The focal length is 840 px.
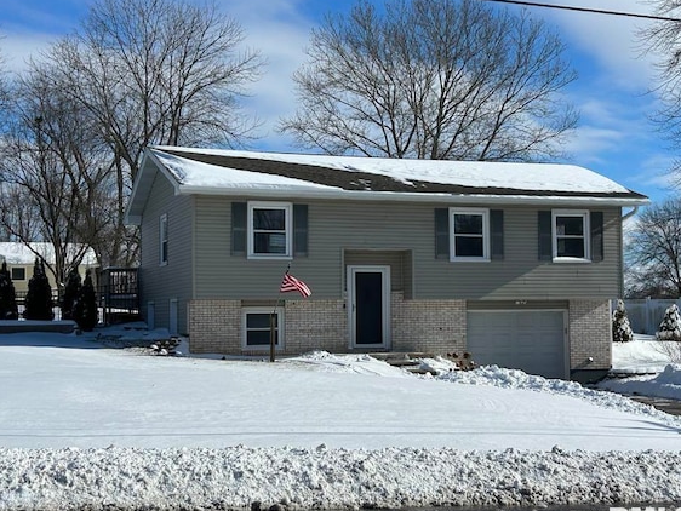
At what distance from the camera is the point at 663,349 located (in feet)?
97.8

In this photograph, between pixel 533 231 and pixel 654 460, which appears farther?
pixel 533 231

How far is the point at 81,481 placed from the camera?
26.8 feet

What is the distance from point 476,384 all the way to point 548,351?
24.5ft

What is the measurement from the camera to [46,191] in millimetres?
40471

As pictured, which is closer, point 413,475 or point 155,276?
point 413,475

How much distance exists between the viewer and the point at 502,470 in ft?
29.6

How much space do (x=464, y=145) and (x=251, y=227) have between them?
2374 centimetres

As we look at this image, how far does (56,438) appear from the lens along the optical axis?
32.3 ft

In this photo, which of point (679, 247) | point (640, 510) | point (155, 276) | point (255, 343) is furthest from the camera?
point (679, 247)

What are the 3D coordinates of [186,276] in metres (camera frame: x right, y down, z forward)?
(-3.88, 0.53, 21.20)

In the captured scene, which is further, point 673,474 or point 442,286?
point 442,286

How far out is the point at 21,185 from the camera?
137ft

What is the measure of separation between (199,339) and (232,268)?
190 centimetres

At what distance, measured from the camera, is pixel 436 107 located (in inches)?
1664

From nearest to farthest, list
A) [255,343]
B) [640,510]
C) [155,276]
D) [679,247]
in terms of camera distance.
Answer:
[640,510] < [255,343] < [155,276] < [679,247]

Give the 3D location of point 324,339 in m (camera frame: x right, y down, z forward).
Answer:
(-0.42, 2.14, 21.48)

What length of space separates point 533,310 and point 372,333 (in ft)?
16.0

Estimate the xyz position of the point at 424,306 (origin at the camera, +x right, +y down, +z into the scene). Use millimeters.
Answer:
(2243, 1371, 22494)

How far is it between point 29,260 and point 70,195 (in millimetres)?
17784

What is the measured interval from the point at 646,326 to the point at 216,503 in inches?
1567

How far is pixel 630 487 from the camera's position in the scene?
8.76 meters

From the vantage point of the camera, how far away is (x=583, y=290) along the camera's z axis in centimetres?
2364
